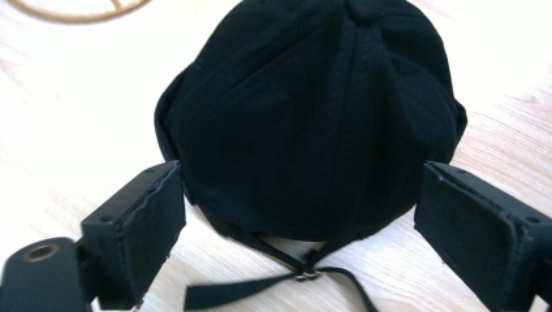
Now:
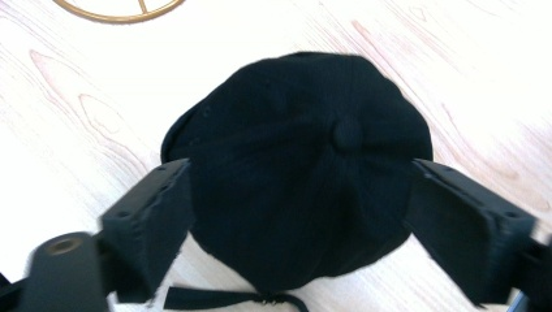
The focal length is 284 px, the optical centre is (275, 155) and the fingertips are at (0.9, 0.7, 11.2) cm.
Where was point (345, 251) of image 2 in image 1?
[391, 168]
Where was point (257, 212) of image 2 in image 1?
[278, 145]
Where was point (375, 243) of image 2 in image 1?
[424, 148]
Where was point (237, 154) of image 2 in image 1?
[242, 70]
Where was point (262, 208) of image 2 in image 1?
[283, 139]
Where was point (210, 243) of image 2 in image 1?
[229, 217]
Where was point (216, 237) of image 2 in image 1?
[235, 203]
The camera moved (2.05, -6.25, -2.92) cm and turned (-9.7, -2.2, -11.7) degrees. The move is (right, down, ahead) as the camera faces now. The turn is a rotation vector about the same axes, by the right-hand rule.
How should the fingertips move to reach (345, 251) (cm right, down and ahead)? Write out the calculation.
Same point in image 1: (391, 168)
Lens distortion: small
With the camera's turn undone = (391, 168) rotated by (9.7, 2.2, 11.7) degrees = (404, 145)
Shift in y = 145 - 251 = -106 px
Pixels from centre = 145 - 155 = -10 px
Depth = (focal length * move down - pixels from centre * move ahead) / shift = (284 * (-6.25) - (-10) * (-2.92)) / (-106) = (-1775 - 29.2) / (-106) = -1804.2 / (-106) = 17.0 cm
Right of the camera = (x - centre x) * depth / focal length = (345 - 275) * 17.0 / 284 = 4.2 cm
Down from the camera = (y - centre y) * depth / focal length = (251 - 155) * 17.0 / 284 = 5.7 cm
Offset = (right, down, depth) - fingertips = (4.2, 5.7, 17.0) - (0.9, 0.7, 11.2) = (3.3, 5.0, 5.8) cm
Would the fingertips close on that exact spot? no
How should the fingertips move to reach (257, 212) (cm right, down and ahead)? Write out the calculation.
Same point in image 1: (278, 145)
Lens distortion: small
With the camera's turn undone = (278, 145) rotated by (9.7, 2.2, 11.7) degrees = (296, 98)
Shift in y = 98 - 212 = -114 px
Pixels from centre = 98 - 155 = -57 px
Depth = (focal length * move down - pixels from centre * move ahead) / shift = (284 * (-6.25) - (-57) * (-2.92)) / (-114) = (-1775 - 166.44) / (-114) = -1941.44 / (-114) = 17.0 cm
Right of the camera = (x - centre x) * depth / focal length = (257 - 275) * 17.0 / 284 = -1.1 cm
Down from the camera = (y - centre y) * depth / focal length = (212 - 155) * 17.0 / 284 = 3.4 cm
Offset = (right, down, depth) - fingertips = (-1.1, 3.4, 17.0) - (0.9, 0.7, 11.2) = (-2.0, 2.7, 5.8) cm
Would the fingertips close on that exact spot? no
